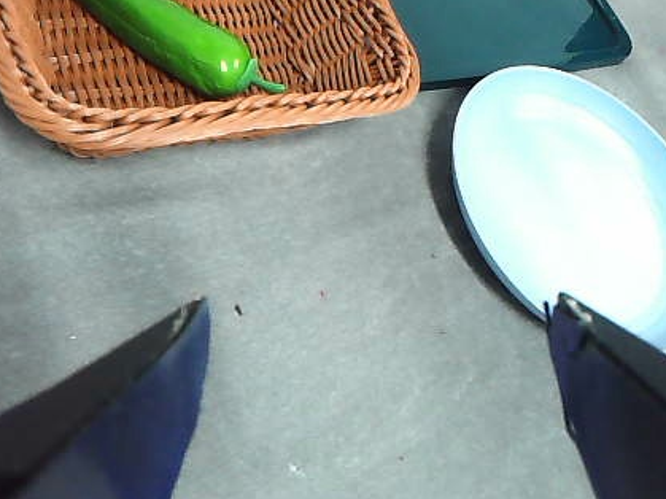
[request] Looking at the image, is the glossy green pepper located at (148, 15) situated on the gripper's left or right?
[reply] left
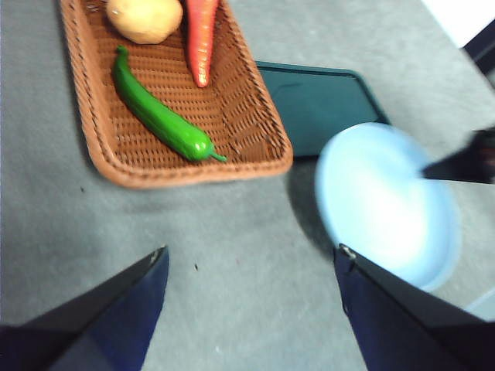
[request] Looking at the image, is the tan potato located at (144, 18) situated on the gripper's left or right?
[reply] left
